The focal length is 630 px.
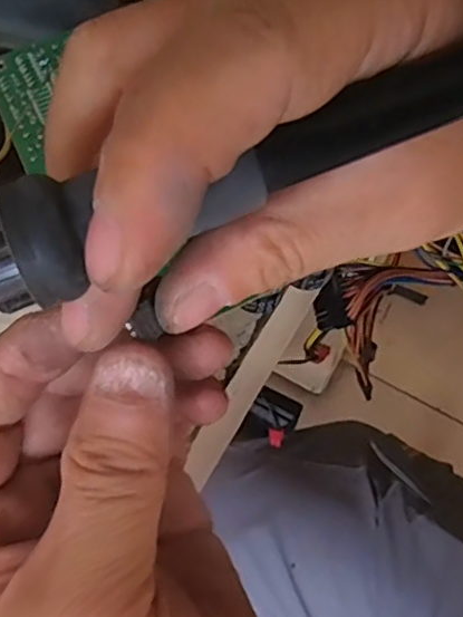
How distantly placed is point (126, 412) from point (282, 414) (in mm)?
391

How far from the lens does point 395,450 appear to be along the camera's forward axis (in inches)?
20.42

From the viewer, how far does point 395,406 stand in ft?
3.524

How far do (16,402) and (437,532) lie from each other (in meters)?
0.380

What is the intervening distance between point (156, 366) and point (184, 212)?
52 mm

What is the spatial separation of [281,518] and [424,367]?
0.651 m

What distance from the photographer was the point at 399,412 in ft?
3.521

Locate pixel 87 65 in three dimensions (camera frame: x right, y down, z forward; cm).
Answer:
(-3.0, -5.1, 12.5)

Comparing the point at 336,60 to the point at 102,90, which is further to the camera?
the point at 102,90

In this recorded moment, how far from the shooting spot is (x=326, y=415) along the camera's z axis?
106.5cm

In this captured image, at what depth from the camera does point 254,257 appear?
13.0cm

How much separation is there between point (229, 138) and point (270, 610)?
0.461m

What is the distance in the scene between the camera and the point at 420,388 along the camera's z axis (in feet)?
3.510

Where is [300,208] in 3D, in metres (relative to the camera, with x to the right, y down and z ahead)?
(0.014, -0.021, 0.130)

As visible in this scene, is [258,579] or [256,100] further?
[258,579]

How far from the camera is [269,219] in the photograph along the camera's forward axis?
129 millimetres

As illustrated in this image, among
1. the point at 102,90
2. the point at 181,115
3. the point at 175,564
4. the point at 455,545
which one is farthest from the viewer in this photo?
the point at 455,545

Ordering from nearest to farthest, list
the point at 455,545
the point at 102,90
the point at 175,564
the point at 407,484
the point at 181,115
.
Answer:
the point at 181,115 → the point at 102,90 → the point at 175,564 → the point at 455,545 → the point at 407,484

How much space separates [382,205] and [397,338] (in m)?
0.977

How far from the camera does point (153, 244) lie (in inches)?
3.64

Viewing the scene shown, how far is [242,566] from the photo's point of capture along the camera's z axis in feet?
1.572

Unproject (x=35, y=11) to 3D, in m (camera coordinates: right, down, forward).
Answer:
(-0.099, -0.150, 0.298)

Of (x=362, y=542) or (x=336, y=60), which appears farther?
(x=362, y=542)
